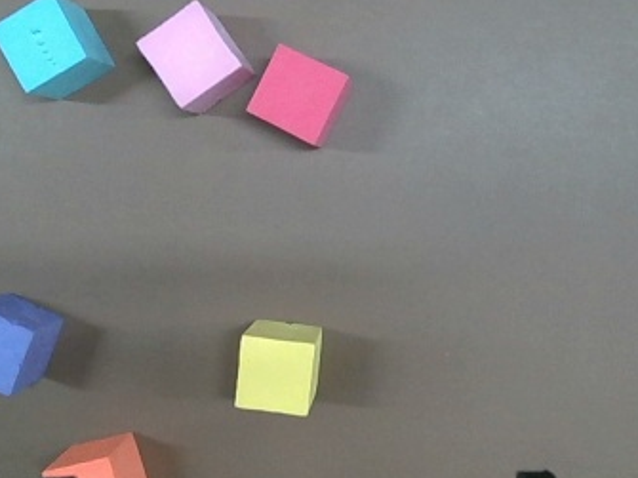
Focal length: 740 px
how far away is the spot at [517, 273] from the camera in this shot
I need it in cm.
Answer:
61.6 cm
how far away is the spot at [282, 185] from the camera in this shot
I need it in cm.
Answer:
63.2 cm
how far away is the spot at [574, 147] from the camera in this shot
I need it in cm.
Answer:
60.0 cm
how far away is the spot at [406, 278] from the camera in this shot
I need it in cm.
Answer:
62.8 cm
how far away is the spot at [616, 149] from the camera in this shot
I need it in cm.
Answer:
59.6 cm
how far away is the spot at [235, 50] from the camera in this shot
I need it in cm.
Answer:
59.0 cm
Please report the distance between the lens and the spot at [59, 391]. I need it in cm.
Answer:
67.4 cm
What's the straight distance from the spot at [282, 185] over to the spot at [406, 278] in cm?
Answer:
13.2 cm
